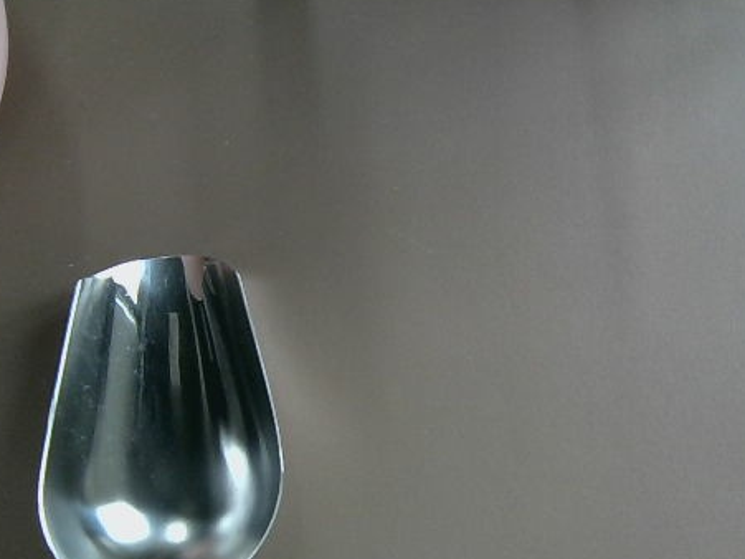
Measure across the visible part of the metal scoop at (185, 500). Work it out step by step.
Physical size ≈ 9.8 cm
Endpoints: (38, 477), (275, 514)
Size in pixels = √((275 - 38)² + (514 - 477)²) = 240 px
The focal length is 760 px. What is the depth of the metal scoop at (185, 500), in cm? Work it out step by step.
Distance from the camera = focal length · physical size / size in pixels = 760 · 9.8 / 240 = 31.0 cm
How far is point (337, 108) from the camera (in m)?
0.36
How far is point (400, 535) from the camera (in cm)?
35.9
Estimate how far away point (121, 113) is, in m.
0.35
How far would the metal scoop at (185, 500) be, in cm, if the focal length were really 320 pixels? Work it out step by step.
Distance from the camera = focal length · physical size / size in pixels = 320 · 9.8 / 240 = 13.1 cm
